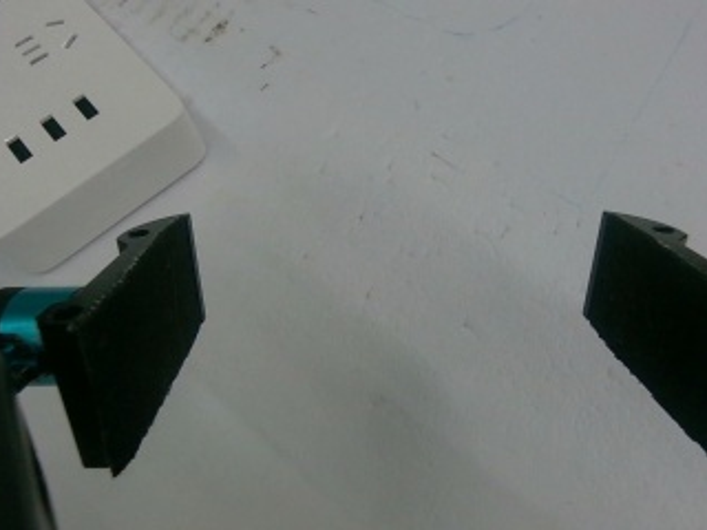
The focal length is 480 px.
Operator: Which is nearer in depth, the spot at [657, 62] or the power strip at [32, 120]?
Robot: The power strip at [32, 120].
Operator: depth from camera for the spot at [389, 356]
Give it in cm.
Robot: Roughly 17.3 cm.
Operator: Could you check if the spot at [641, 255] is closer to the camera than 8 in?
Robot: Yep.
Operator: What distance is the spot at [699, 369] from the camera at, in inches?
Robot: Roughly 3.0 in.
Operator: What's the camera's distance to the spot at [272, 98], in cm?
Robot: Roughly 21.8 cm.
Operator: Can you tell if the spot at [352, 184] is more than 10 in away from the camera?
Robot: Nope.
